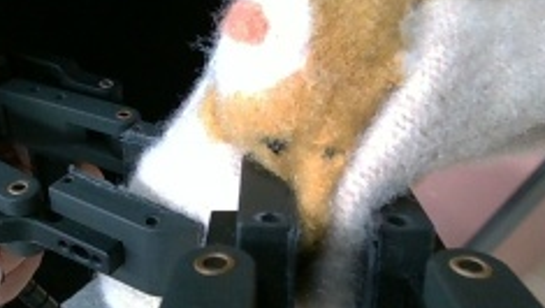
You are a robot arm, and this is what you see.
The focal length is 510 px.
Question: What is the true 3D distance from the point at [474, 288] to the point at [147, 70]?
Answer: Roughly 0.379 meters

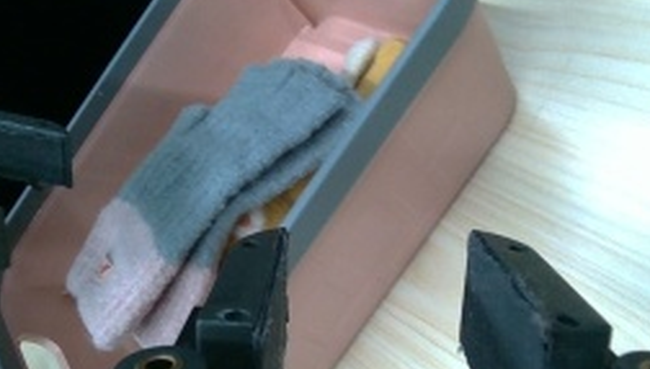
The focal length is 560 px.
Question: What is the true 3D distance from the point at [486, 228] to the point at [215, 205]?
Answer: Roughly 0.118 meters

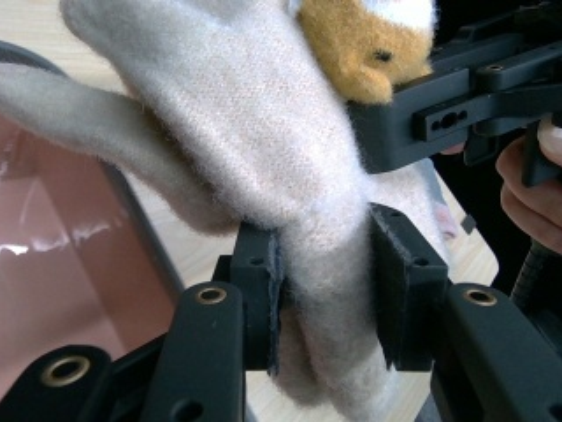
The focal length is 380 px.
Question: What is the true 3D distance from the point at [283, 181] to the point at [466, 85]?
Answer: Roughly 0.070 meters

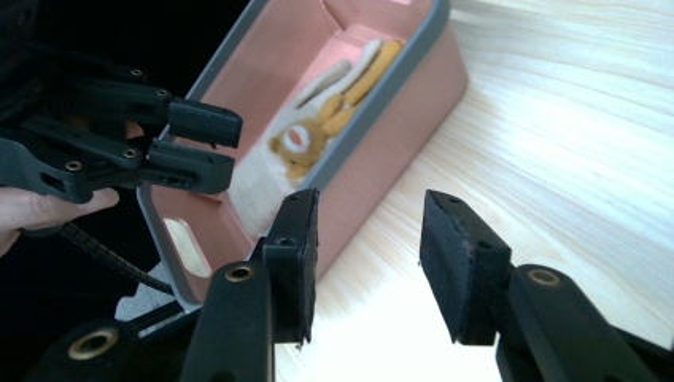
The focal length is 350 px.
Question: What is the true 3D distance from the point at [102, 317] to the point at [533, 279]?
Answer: Roughly 1.617 meters

